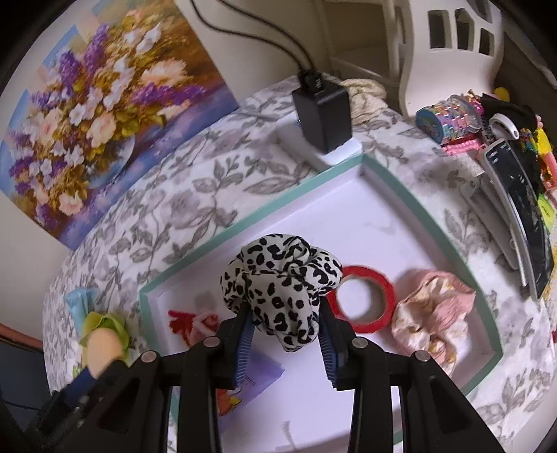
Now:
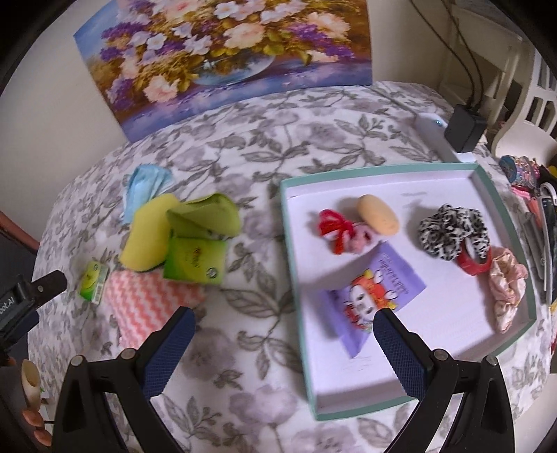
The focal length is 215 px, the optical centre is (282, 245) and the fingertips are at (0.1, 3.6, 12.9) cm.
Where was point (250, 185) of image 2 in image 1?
[136, 288]
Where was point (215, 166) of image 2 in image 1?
[117, 272]
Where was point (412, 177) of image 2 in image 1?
[260, 227]
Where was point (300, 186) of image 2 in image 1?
[156, 288]
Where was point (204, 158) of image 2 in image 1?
[110, 266]
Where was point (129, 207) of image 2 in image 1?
[77, 325]
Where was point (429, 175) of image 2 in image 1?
[289, 209]
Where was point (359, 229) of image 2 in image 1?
[196, 322]
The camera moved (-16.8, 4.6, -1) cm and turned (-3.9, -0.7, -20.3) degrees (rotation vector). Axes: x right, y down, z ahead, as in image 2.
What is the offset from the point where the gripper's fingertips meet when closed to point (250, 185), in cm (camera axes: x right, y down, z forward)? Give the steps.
Same point in image 1: (136, 288)
Lens distortion: too large to triangulate
Depth ≈ 26.2 cm
Right of the camera ≈ -4.1 cm
Down from the camera ≈ -7.6 cm
Offset = (right, down, depth) − fingertips = (-4.1, -7.6, 26.2) − (0.1, 3.6, 12.9) = (-4.2, -11.2, 13.3) cm
Between the fingers? no
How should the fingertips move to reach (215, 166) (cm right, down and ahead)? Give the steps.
Same point in image 1: (117, 272)
Lens distortion: too large to triangulate
Depth ≈ 28.9 cm
Right of the camera ≈ -9.8 cm
Down from the camera ≈ -11.7 cm
Offset = (right, down, depth) − fingertips = (-9.8, -11.7, 28.9) − (0.1, 3.6, 12.9) = (-9.9, -15.3, 16.0) cm
Between the fingers? no
